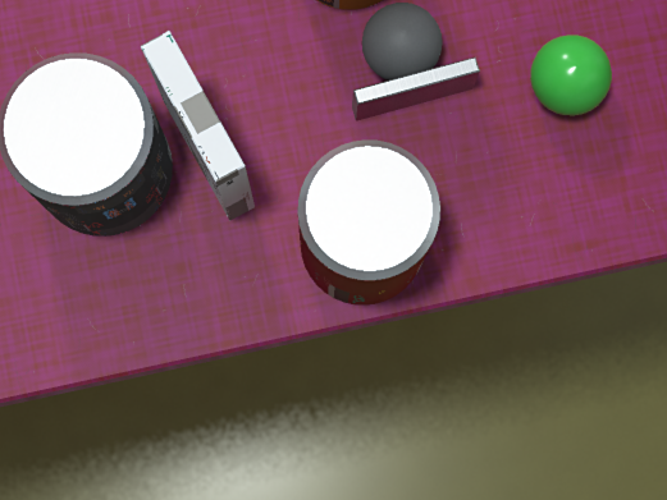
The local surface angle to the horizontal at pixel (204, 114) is 1°.
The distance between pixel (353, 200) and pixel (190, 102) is 89 mm.
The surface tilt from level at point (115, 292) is 0°.
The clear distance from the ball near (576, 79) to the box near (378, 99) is 29 mm.
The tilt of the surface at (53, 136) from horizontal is 0°.
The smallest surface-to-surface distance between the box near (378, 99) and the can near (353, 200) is 34 mm.
